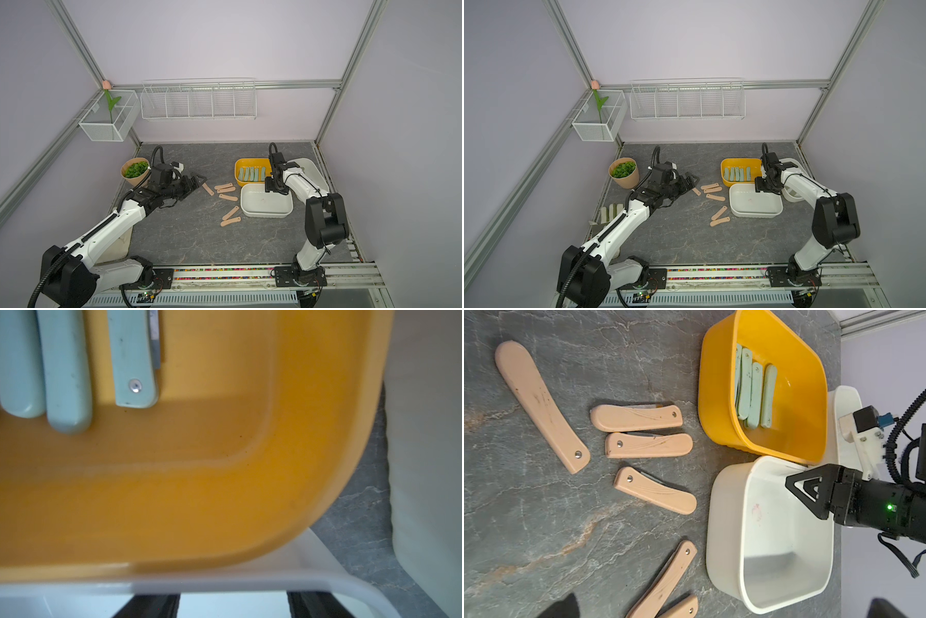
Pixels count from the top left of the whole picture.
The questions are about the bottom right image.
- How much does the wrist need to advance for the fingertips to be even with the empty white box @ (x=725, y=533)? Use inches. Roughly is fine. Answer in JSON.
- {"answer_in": 8}
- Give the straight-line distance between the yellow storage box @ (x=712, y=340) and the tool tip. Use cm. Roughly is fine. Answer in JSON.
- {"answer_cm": 30}
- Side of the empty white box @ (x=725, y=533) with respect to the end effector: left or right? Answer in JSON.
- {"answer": "right"}
